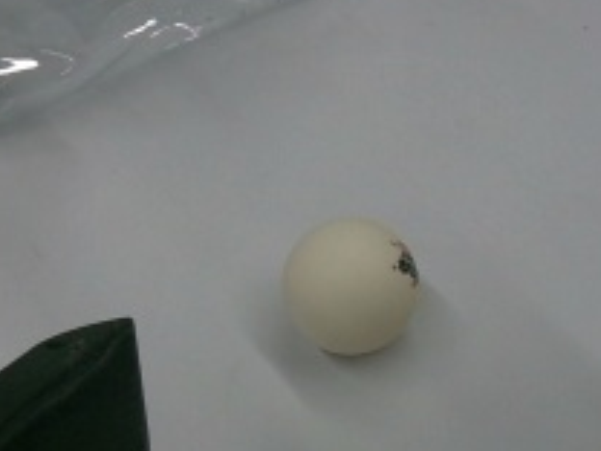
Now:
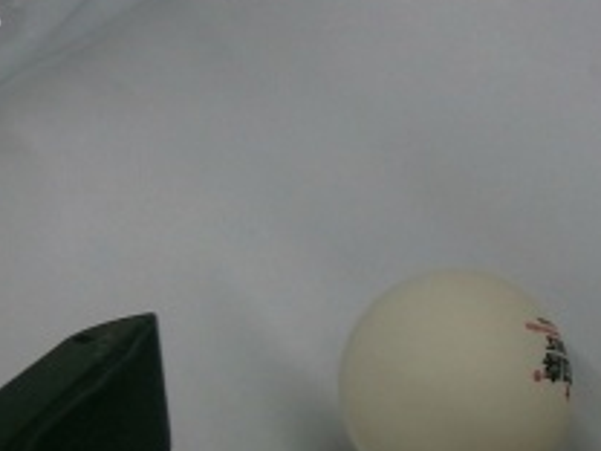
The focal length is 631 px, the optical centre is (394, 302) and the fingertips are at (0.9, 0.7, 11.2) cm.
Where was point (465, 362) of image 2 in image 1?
[354, 258]
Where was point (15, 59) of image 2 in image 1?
[66, 90]
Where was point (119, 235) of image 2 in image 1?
[136, 204]
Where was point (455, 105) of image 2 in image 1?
[364, 137]
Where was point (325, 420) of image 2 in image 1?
[274, 311]
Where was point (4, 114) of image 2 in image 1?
[53, 125]
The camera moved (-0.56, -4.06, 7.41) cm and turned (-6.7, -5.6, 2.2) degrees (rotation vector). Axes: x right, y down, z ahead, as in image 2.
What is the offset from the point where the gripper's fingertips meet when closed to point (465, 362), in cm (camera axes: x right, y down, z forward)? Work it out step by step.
In image 1: (354, 258)
Lens distortion: small
Corrected for the turn = (354, 258) rotated by (6.7, 5.6, -2.2) degrees = (413, 183)
Parallax in y = 183 - 362 = -179 px
Pixels from centre = 183 - 302 = -119 px
Depth = (focal length * move down - pixels from centre * move ahead) / parallax = (631 * (-4.06) - (-119) * 7.41) / (-179) = (-2561.86 - (-881.79)) / (-179) = -1680.07 / (-179) = 9.4 cm
Right of the camera = (x - centre x) * depth / focal length = (465 - 394) * 9.4 / 631 = 1.1 cm
Down from the camera = (y - centre y) * depth / focal length = (362 - 302) * 9.4 / 631 = 0.9 cm
Offset = (right, down, depth) - fingertips = (1.1, 0.9, 9.4) - (0.9, 0.7, 11.2) = (0.2, 0.2, -1.8) cm
If I closed now, would that point be between the fingertips? yes
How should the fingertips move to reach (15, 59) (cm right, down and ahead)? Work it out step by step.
In image 1: (66, 90)
Lens distortion: small
Corrected for the turn = (66, 90) rotated by (6.7, 5.6, -2.2) degrees = (119, 28)
Parallax in x = 119 - 15 = 104 px
Pixels from centre = 119 - 394 = -275 px
Depth = (focal length * move right - pixels from centre * move ahead) / parallax = (631 * (-0.56) - (-275) * 7.41) / 104 = (-353.36 - (-2037.75)) / 104 = 1684.39 / 104 = 16.2 cm
Right of the camera = (x - centre x) * depth / focal length = (15 - 394) * 16.2 / 631 = -9.7 cm
Down from the camera = (y - centre y) * depth / focal length = (59 - 302) * 16.2 / 631 = -6.2 cm
Offset = (right, down, depth) - fingertips = (-9.7, -6.2, 16.2) - (0.9, 0.7, 11.2) = (-10.6, -6.9, 5.0) cm
If I closed now, would that point be between the fingertips? no
